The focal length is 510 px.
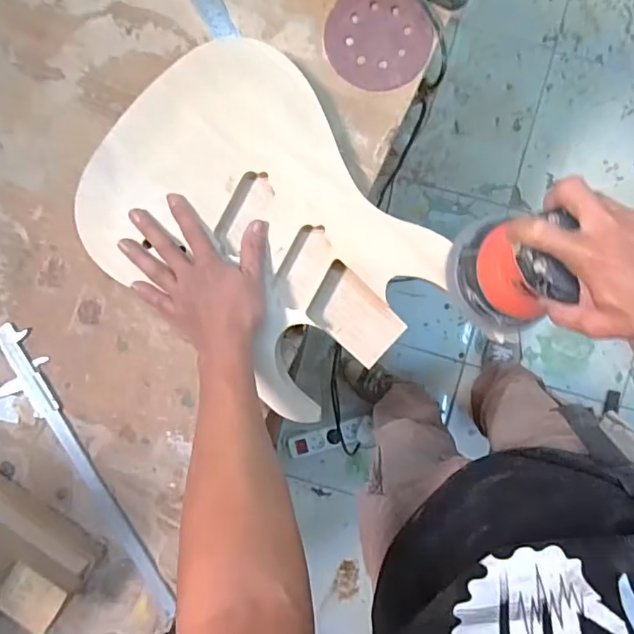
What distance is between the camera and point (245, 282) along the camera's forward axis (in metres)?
0.501

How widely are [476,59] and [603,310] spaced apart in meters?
1.066

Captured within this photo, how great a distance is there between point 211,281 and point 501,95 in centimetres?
103.3

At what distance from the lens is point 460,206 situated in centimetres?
125.9

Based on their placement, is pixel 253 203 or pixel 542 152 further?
pixel 542 152

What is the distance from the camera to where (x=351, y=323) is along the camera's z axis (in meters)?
0.570

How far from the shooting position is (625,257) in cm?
35.8

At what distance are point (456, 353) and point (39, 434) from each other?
3.071 ft

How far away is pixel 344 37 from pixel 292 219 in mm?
220

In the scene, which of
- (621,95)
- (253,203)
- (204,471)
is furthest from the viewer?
(621,95)

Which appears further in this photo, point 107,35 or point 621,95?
point 621,95

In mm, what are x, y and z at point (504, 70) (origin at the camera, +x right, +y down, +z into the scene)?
(457, -600, 1221)

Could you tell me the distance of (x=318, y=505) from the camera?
51.19 inches

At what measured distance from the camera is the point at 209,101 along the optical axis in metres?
0.531

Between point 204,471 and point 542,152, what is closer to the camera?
point 204,471

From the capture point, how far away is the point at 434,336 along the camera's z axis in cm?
127.2

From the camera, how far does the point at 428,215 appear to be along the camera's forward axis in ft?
4.177

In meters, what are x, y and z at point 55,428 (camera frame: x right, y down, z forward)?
(-0.304, 0.130, 0.611)

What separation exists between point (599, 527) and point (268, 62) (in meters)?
0.509

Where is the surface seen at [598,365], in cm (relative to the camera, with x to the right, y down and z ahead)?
(69.0, 12.0, 124.1)

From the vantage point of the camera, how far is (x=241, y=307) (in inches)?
19.06

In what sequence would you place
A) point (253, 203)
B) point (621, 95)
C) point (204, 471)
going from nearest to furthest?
point (204, 471)
point (253, 203)
point (621, 95)

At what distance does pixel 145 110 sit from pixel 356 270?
11.04 inches
